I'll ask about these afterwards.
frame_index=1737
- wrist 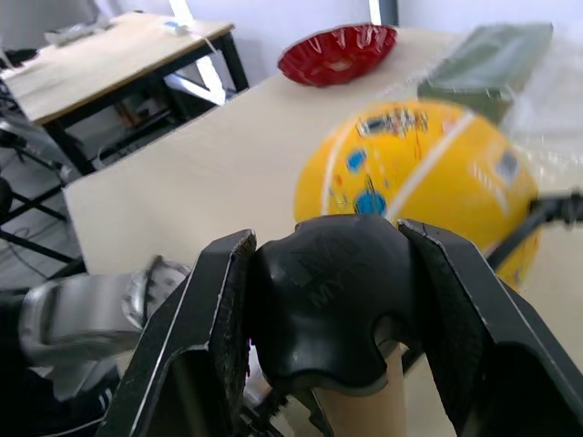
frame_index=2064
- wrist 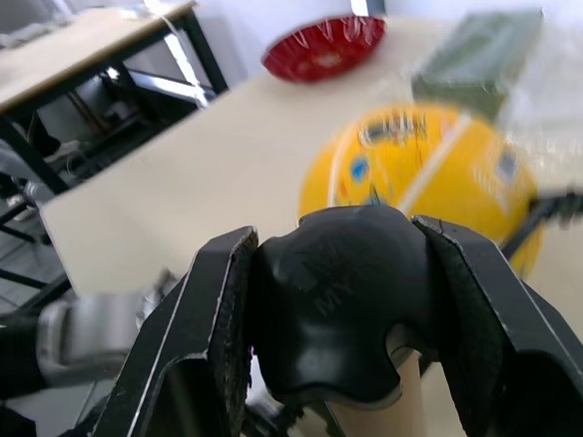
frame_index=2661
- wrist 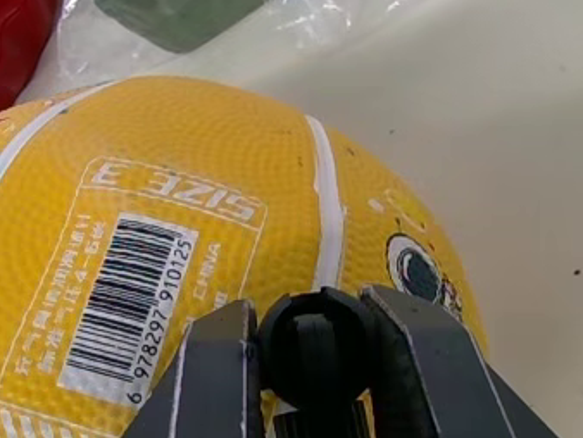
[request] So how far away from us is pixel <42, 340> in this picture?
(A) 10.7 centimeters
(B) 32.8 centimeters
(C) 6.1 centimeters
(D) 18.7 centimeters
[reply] (A) 10.7 centimeters
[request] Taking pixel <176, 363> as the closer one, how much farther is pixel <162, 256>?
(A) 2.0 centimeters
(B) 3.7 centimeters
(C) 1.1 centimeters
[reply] (B) 3.7 centimeters
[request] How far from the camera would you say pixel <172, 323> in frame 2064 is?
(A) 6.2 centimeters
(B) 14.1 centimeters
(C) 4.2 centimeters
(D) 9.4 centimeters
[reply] (A) 6.2 centimeters
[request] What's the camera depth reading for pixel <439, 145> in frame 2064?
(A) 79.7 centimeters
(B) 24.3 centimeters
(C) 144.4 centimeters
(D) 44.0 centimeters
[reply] (B) 24.3 centimeters
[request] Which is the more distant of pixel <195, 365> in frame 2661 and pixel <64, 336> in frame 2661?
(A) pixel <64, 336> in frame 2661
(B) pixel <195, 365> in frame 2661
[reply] (A) pixel <64, 336> in frame 2661
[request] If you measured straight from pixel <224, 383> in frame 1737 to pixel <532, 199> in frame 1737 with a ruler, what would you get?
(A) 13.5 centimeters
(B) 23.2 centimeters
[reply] (B) 23.2 centimeters
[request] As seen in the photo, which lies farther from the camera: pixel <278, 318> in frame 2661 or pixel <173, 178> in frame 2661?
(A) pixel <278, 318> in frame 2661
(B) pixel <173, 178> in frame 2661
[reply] (B) pixel <173, 178> in frame 2661
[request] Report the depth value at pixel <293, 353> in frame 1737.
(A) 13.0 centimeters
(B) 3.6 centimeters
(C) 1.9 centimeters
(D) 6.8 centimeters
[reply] (D) 6.8 centimeters
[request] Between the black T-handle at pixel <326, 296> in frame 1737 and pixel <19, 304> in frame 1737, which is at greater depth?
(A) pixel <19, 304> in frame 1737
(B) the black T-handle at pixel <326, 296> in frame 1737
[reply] (A) pixel <19, 304> in frame 1737
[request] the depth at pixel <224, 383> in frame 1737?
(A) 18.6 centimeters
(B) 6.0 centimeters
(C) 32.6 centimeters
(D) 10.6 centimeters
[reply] (B) 6.0 centimeters
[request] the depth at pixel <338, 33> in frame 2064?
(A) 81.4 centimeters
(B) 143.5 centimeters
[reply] (A) 81.4 centimeters
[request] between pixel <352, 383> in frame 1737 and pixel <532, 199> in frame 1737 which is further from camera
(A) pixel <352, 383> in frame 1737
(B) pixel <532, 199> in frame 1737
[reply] (B) pixel <532, 199> in frame 1737
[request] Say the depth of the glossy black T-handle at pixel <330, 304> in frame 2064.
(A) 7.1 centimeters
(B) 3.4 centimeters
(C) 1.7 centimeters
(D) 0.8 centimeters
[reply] (A) 7.1 centimeters
